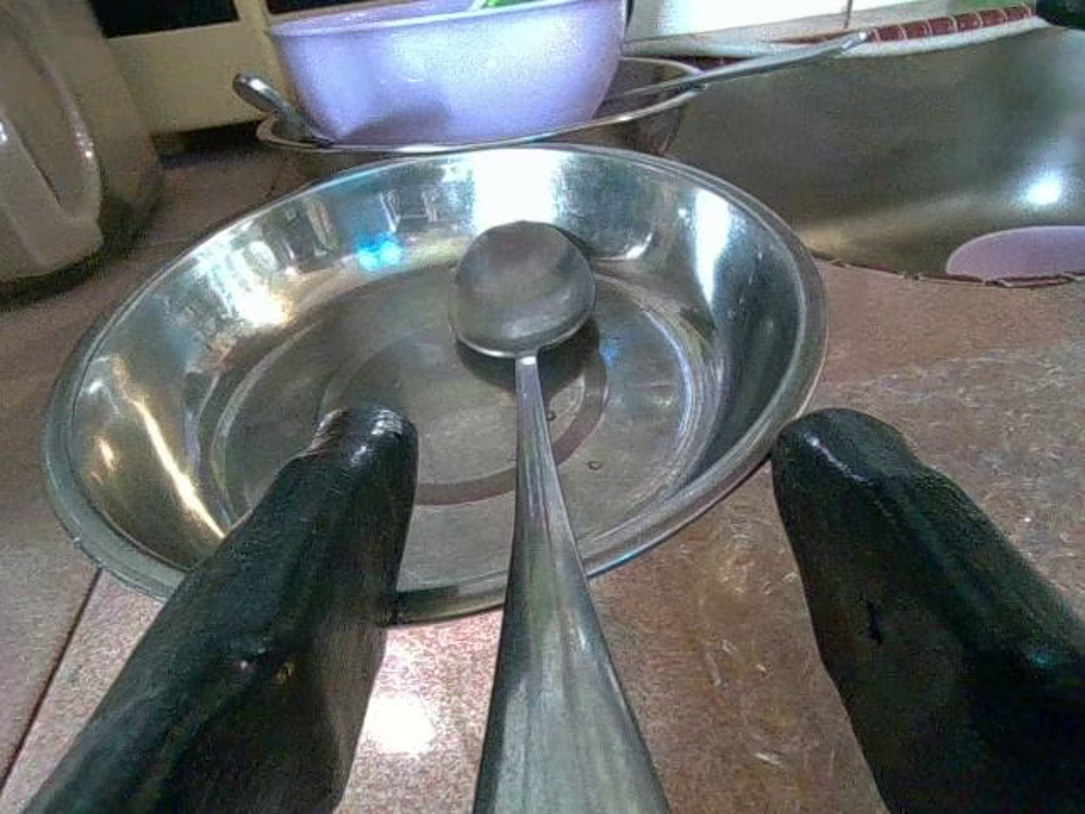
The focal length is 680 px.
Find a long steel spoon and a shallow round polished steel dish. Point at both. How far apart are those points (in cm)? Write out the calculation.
Long steel spoon: at (524, 341), depth ≈ 17.2 cm
Shallow round polished steel dish: at (712, 323), depth ≈ 17.0 cm
Difference across the image ≈ 4.7 cm
Depth difference = 17.2 - 17.0 = 0.2 cm
Straight-line distance = √(difference across the image² + depth difference²) = √(4.7² + 0.2²) = 4.7 cm
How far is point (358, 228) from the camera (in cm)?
20.1
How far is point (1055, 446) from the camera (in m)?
0.147
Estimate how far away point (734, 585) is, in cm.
12.8
